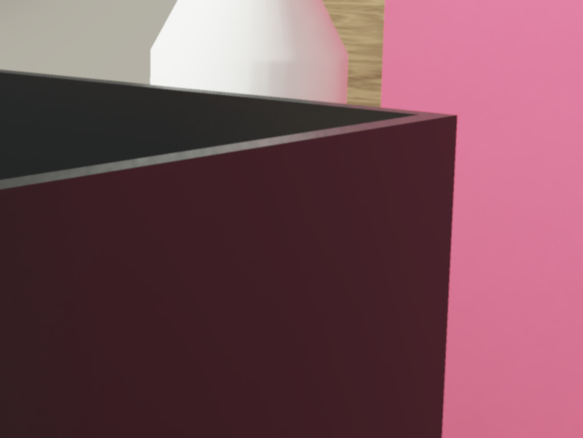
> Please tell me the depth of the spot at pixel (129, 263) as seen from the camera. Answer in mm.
415
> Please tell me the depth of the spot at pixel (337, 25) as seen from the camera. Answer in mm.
1780
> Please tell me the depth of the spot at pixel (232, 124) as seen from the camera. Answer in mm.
608
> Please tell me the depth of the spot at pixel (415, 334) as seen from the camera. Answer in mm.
555
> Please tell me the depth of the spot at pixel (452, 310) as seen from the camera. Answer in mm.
1050
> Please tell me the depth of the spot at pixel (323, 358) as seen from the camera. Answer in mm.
504
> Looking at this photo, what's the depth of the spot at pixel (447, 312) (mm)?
573
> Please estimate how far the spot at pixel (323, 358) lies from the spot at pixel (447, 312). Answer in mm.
85
